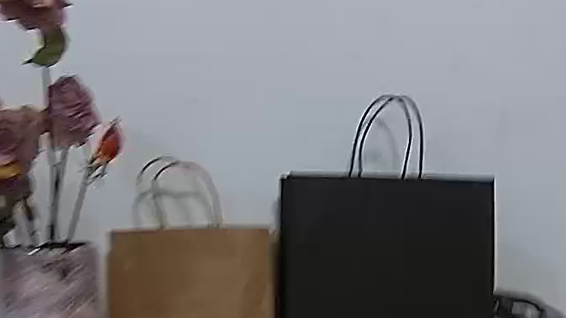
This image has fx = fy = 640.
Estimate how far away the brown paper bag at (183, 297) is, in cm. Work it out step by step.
Physical span ≈ 21.1 cm
Edge pixels: (108, 299), (273, 296)
Span in pixels = √((273 - 108)² + (299 - 296)²) = 165 px
Depth = focal length · physical span / span in pixels = 640 · 21.1 / 165 = 81.8 cm
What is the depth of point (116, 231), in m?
0.799
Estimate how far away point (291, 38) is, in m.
0.822
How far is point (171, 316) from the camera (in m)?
0.777
